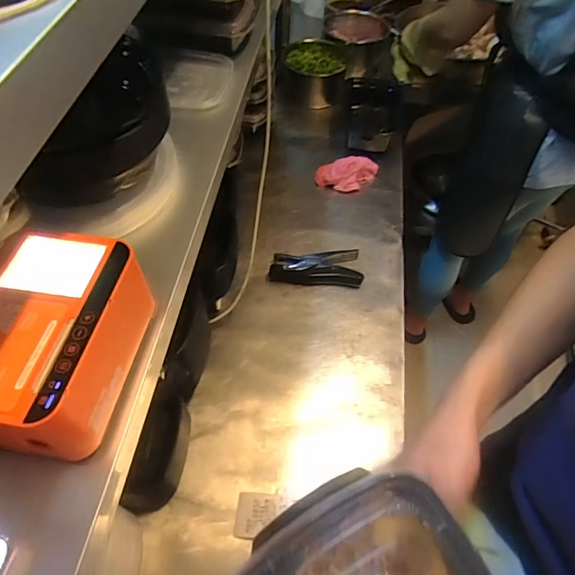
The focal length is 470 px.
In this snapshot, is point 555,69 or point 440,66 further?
point 440,66

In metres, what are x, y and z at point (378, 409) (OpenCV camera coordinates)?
(0.143, 0.192, 0.736)

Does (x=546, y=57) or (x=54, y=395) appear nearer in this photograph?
(x=54, y=395)

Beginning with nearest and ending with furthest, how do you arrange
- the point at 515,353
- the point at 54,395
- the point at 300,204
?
the point at 54,395 → the point at 515,353 → the point at 300,204

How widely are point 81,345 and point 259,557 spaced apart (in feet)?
0.65

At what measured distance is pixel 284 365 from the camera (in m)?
0.76

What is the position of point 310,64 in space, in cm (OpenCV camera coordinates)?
(5.9, -56.6, 118.3)

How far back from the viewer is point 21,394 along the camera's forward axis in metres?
0.33

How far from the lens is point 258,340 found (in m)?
0.79

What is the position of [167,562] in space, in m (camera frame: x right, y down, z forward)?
(-0.149, 0.342, 0.580)

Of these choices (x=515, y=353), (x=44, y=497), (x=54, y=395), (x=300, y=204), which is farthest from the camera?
(x=300, y=204)

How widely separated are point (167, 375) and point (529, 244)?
6.416 ft

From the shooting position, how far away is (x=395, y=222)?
982mm

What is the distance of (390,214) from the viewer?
3.258ft

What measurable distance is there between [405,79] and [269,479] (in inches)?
45.80

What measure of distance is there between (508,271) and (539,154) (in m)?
1.14

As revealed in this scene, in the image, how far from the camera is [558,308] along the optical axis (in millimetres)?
418

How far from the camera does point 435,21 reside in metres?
0.97

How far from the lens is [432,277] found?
1.47m

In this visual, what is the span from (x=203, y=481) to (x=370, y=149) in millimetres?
836

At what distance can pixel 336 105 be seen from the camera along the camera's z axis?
3.869 ft

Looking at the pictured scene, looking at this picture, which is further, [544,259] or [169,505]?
[169,505]
